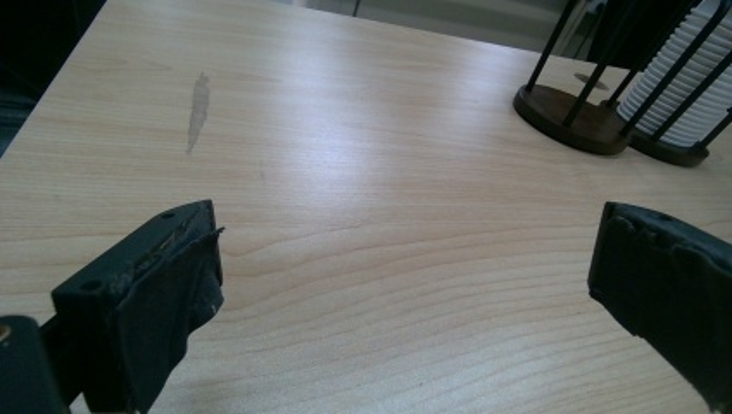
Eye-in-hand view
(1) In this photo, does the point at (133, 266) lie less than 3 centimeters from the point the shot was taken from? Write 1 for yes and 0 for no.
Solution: 0
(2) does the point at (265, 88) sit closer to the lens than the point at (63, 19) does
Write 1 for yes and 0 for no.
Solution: 1
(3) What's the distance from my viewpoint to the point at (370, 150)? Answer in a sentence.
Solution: It's about 23.3 centimeters away.
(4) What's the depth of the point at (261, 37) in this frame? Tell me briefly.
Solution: Approximately 32.6 centimeters.
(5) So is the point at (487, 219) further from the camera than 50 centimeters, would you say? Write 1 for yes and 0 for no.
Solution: 0
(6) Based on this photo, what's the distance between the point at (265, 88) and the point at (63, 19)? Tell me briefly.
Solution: Looks like 118.1 centimeters.
